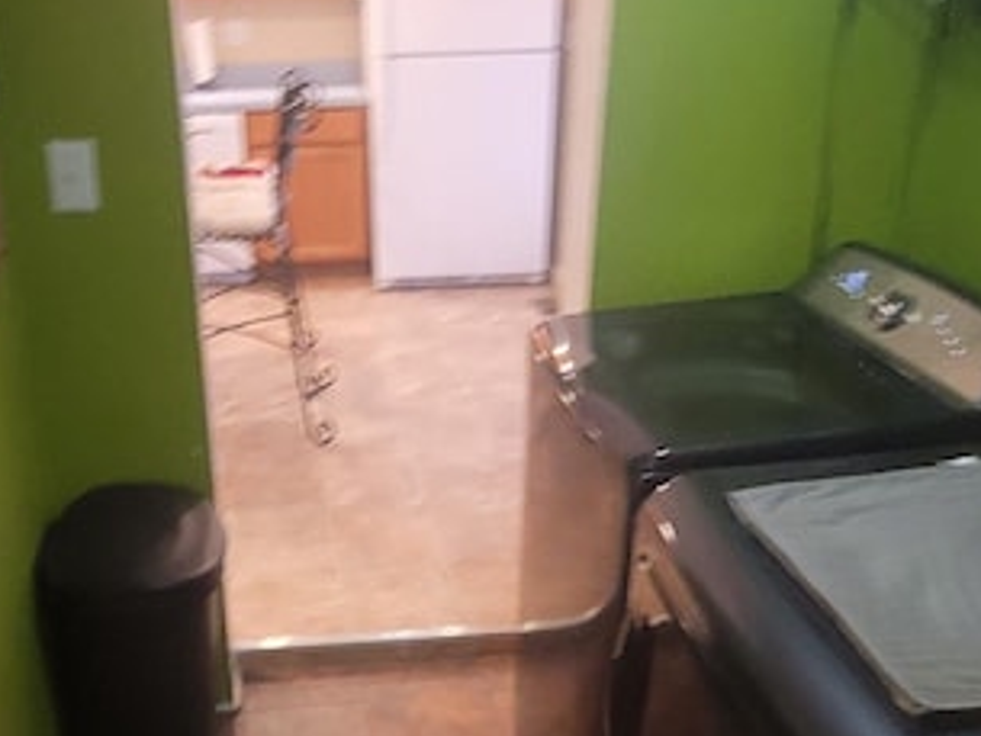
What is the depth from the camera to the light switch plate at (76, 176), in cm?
204.3
